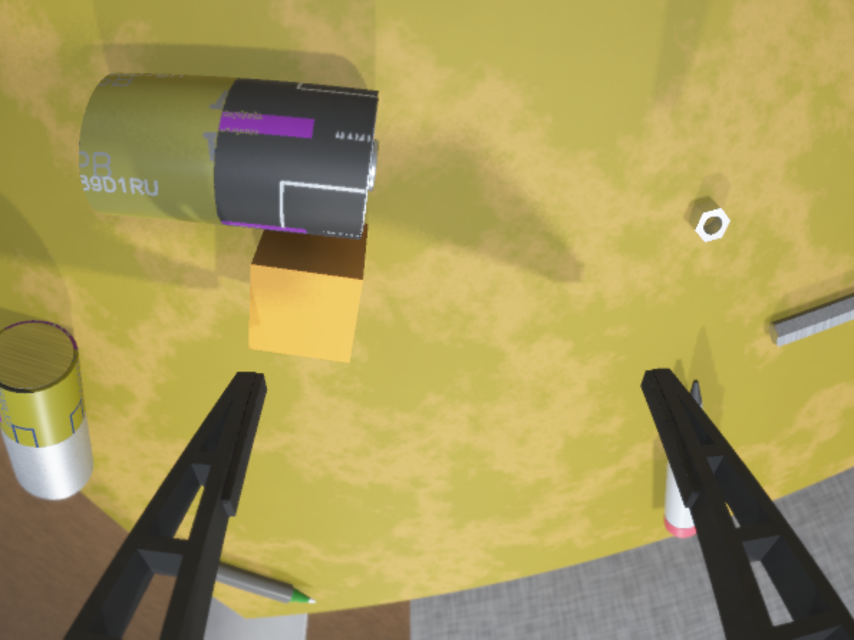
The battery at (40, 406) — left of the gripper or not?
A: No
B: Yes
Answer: B
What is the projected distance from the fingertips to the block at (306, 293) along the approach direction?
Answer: 0.3 inches
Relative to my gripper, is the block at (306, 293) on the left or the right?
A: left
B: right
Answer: A
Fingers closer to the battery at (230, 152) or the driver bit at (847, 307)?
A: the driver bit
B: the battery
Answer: B
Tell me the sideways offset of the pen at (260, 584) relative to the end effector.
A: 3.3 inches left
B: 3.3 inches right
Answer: A
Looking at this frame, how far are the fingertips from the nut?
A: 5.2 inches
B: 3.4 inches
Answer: B
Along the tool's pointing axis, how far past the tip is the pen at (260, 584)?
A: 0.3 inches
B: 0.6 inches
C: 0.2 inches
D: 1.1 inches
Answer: D
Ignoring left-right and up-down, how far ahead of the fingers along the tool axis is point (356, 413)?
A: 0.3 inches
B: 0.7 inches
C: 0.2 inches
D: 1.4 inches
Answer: D
